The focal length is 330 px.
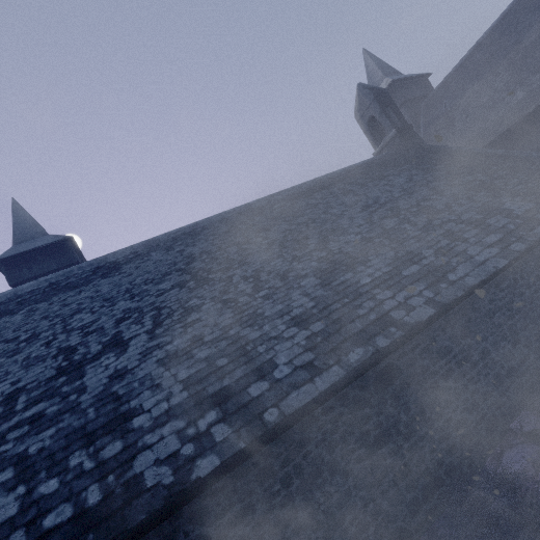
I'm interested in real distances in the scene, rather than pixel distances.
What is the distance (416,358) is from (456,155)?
1242 centimetres

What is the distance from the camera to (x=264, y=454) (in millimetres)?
4951

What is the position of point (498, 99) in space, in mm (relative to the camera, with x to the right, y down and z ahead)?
(12497, -9251, 17995)

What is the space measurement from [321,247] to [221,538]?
7031mm

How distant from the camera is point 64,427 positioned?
5634mm

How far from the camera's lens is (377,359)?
580 cm

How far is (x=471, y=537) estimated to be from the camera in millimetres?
4554

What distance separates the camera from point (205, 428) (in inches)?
203

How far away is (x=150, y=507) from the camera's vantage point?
14.0ft

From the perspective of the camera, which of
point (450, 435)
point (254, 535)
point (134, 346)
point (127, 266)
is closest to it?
point (254, 535)

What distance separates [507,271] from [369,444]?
5499 mm

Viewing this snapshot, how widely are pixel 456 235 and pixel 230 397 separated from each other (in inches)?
292

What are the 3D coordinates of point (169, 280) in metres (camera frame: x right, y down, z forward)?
(-2.80, 0.33, 9.52)

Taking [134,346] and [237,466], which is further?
[134,346]

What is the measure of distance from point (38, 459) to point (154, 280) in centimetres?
524

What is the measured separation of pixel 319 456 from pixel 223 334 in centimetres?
301

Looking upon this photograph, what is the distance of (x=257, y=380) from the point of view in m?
5.79

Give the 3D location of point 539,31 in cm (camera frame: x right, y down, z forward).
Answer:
(1337, -1175, 1644)

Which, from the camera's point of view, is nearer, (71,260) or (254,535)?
(254,535)

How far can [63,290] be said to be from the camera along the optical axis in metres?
10.4

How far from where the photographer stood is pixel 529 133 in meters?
16.5

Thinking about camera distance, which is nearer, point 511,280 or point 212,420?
point 212,420

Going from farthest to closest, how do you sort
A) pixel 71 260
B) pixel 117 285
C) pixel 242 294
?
pixel 71 260 > pixel 117 285 > pixel 242 294
